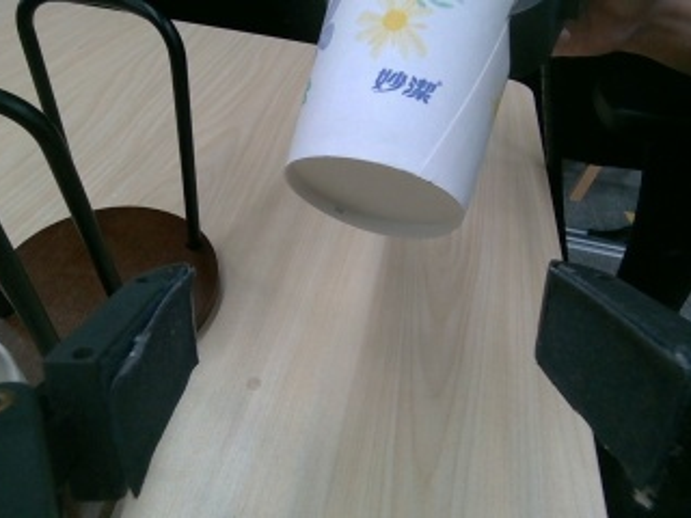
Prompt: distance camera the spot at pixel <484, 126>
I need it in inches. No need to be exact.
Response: 5 inches, roughly.

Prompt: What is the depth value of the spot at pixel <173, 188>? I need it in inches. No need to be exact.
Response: Close to 12 inches.

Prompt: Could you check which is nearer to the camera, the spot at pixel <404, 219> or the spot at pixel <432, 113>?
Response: Looks like the spot at pixel <432, 113>.

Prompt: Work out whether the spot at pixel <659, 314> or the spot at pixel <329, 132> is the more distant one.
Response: The spot at pixel <329, 132> sits farther back.

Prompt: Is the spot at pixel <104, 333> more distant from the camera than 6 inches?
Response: no

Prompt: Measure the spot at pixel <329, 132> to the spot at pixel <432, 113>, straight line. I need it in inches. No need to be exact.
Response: Just about 1 inch.

